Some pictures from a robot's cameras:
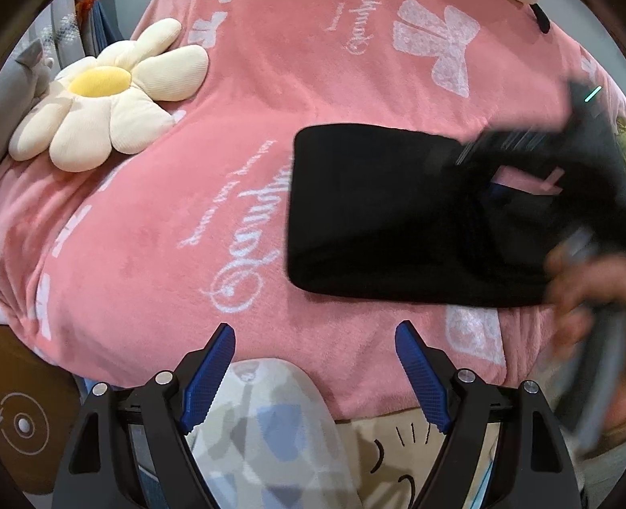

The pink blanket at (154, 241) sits 235 millimetres from the camera.
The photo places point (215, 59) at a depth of 411 millimetres.
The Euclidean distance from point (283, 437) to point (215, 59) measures 667 millimetres.
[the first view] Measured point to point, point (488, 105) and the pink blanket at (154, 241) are 699 millimetres apart.
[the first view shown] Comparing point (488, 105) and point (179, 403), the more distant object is point (488, 105).
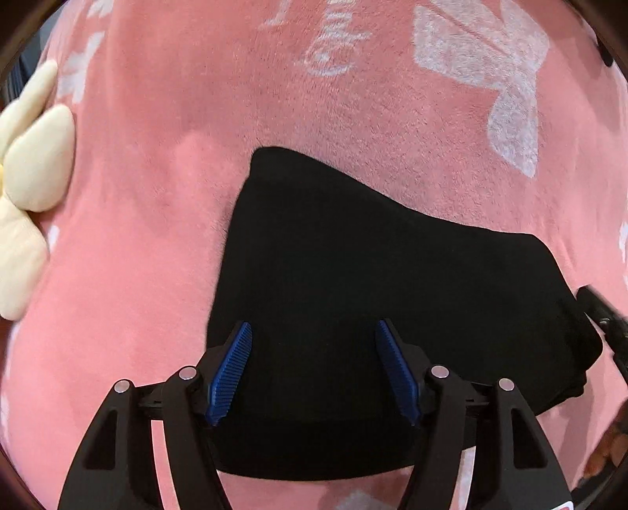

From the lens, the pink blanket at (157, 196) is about 194 millimetres away.
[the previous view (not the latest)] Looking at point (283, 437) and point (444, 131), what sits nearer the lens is point (283, 437).
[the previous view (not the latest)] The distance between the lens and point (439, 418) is 59 millimetres.
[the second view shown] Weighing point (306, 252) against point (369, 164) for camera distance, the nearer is point (306, 252).
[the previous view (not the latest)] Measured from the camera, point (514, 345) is 181 millimetres away.
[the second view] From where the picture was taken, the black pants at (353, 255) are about 171 millimetres away.
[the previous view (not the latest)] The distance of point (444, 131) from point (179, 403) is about 569 millimetres.
